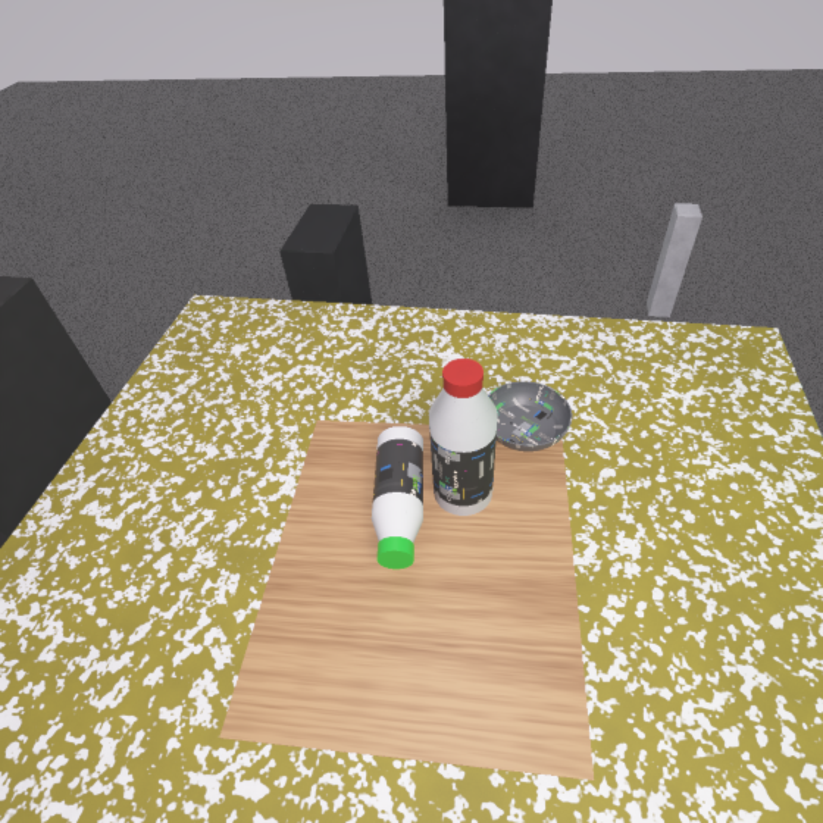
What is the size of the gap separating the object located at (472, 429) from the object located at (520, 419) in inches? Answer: 1.0
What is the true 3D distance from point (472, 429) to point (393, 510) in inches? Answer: 3.8
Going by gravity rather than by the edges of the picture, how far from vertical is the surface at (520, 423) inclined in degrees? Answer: 90
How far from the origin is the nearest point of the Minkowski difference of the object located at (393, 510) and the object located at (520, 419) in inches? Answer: 2.4
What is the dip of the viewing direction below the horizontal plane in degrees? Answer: 46
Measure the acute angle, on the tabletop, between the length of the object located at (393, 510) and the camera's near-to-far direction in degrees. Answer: 5
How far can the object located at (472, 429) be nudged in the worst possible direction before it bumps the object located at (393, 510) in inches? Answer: 0.3
